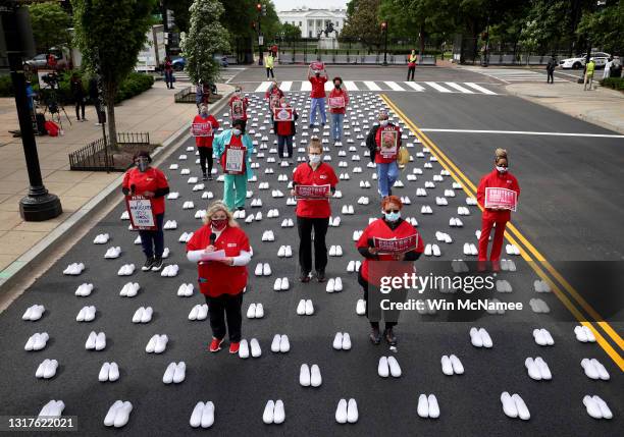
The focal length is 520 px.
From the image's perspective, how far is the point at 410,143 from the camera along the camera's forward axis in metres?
17.4

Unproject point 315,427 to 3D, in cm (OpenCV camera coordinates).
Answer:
(3, 204, 511)

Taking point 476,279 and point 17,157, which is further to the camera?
point 17,157

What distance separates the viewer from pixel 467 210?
36.2ft

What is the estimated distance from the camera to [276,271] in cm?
837

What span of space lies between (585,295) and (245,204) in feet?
22.1

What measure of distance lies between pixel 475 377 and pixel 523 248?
13.4 feet

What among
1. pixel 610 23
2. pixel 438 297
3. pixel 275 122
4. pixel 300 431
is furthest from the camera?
pixel 610 23

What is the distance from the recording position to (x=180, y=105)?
25.0 meters

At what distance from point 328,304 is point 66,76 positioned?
2483 cm

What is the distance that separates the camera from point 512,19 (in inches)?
2409

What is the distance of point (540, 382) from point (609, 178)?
9.87 metres

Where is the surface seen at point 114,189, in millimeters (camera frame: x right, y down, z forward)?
(-4543, -657, 12078)

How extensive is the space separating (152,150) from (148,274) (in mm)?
8449

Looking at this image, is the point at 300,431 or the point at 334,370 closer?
the point at 300,431

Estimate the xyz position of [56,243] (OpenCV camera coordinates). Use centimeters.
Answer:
(-449, 45, 923)

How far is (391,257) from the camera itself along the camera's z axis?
5934 mm

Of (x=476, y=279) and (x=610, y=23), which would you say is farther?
(x=610, y=23)

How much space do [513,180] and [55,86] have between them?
21.8 m

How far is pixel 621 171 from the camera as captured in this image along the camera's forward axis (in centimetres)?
1435

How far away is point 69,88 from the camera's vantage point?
23.7 metres

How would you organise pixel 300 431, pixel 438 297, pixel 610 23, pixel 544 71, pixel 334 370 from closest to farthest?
pixel 300 431
pixel 334 370
pixel 438 297
pixel 610 23
pixel 544 71

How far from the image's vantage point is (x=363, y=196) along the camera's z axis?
12008 millimetres
